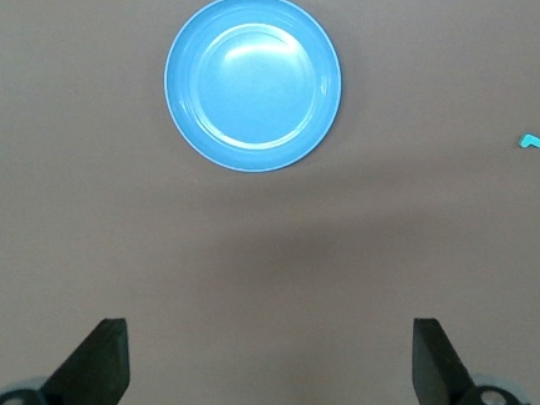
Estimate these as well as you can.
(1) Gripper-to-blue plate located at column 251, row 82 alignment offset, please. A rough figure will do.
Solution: Left 5 cm; up 10 cm
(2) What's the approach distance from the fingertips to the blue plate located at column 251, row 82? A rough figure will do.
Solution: 40 cm
